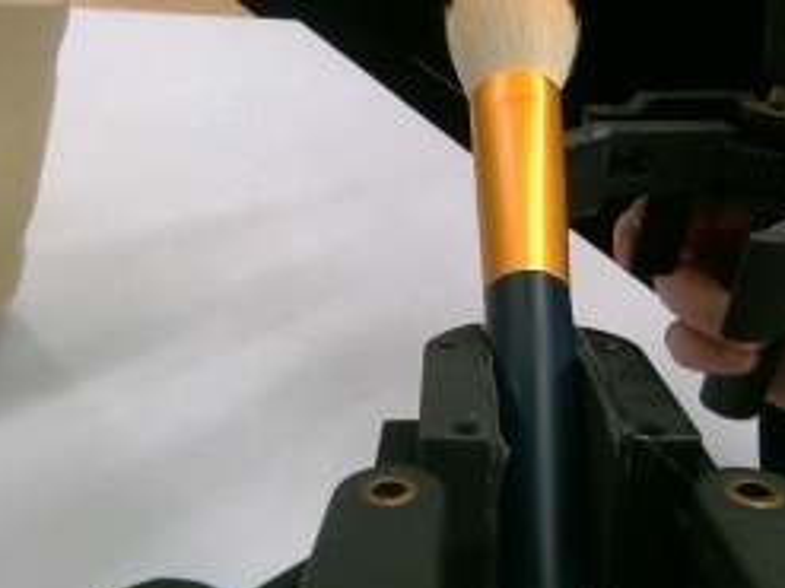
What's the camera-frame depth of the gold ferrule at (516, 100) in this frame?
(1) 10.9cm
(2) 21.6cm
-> (1) 10.9cm
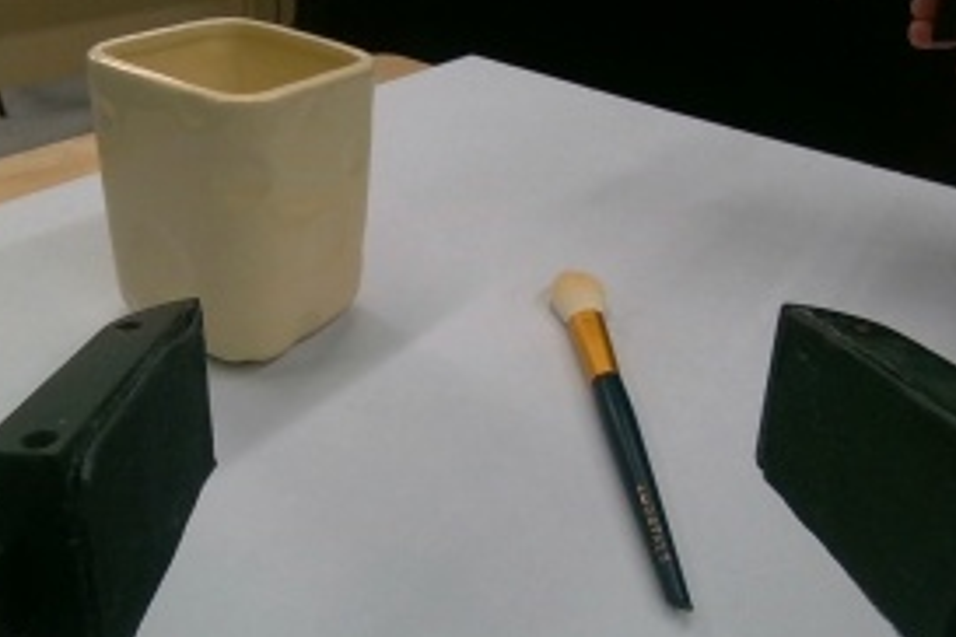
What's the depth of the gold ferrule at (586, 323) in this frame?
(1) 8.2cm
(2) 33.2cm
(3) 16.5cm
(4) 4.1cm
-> (2) 33.2cm
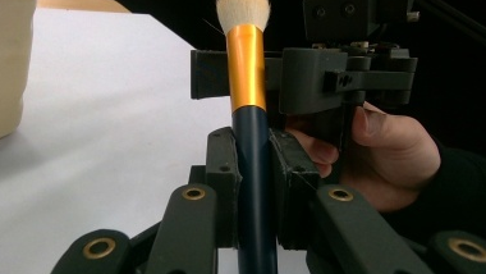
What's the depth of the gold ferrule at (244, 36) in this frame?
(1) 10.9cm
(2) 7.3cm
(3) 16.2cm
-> (1) 10.9cm
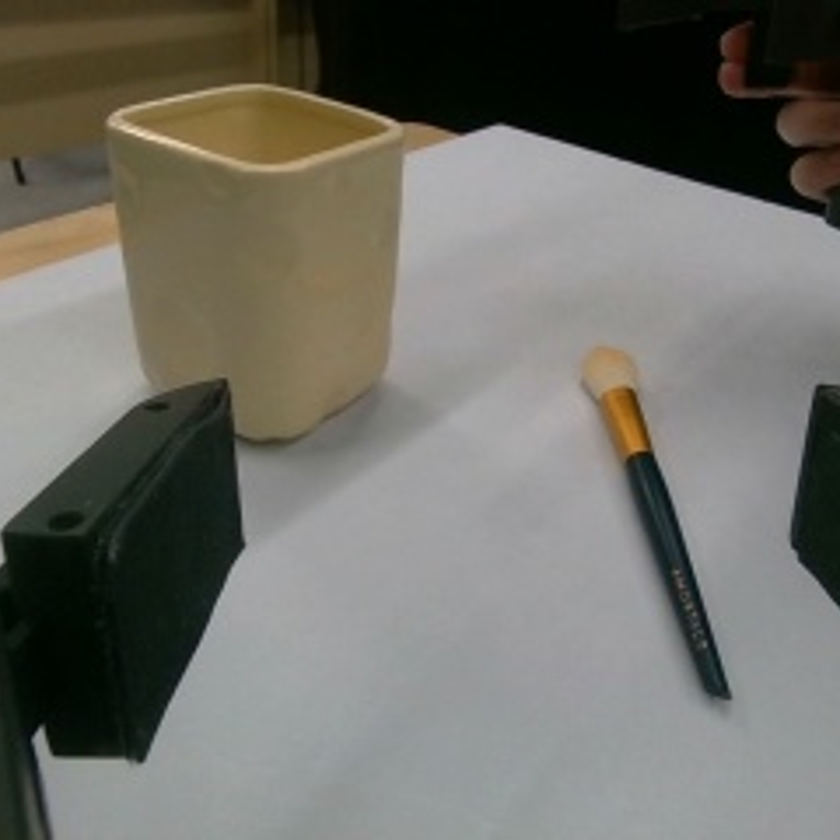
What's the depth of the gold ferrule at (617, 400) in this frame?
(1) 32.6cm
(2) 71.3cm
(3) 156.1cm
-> (1) 32.6cm
